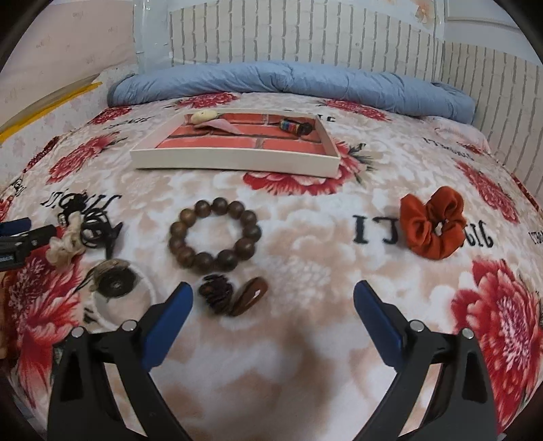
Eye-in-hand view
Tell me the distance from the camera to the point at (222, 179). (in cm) 27.9
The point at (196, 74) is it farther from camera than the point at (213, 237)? Yes.
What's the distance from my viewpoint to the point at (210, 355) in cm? 11.3
